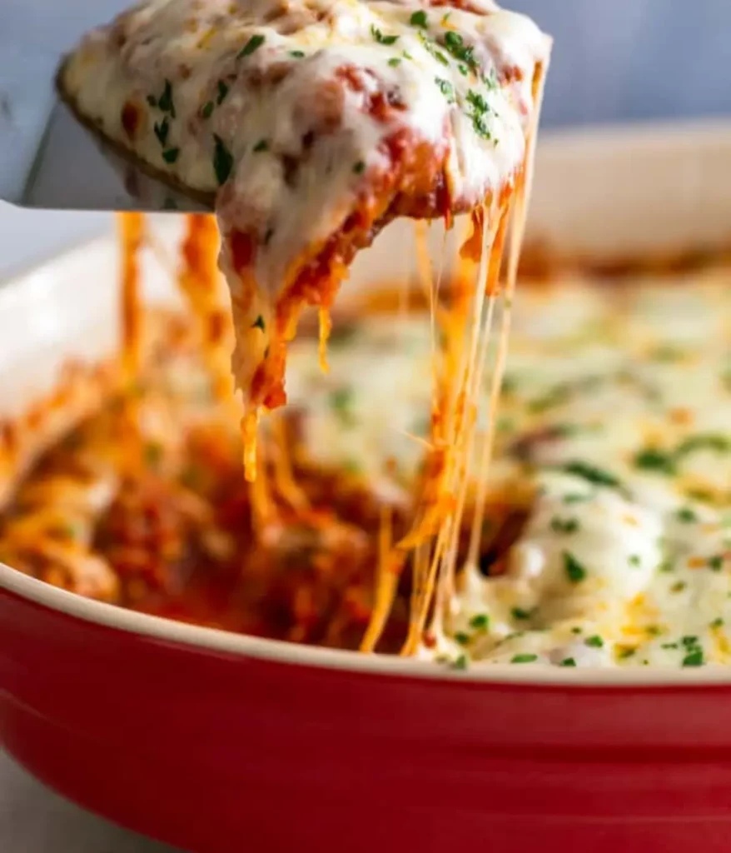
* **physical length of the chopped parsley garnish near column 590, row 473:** 1.5 centimeters
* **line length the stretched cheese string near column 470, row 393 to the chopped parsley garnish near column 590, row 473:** 8.0 centimeters
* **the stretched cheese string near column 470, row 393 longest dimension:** 12.9 centimeters
